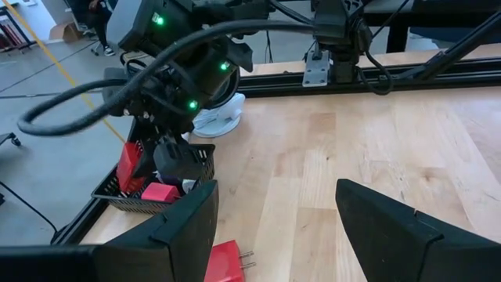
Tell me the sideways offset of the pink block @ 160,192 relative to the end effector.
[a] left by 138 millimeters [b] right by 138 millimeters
[a]
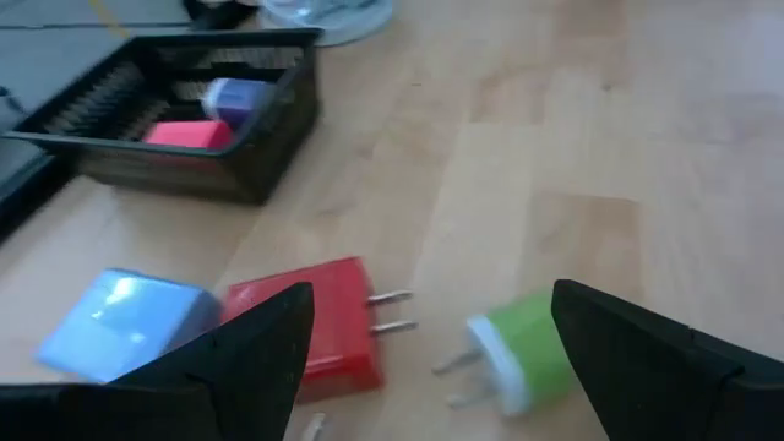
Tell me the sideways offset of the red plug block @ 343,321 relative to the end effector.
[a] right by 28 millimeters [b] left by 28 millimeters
[b]
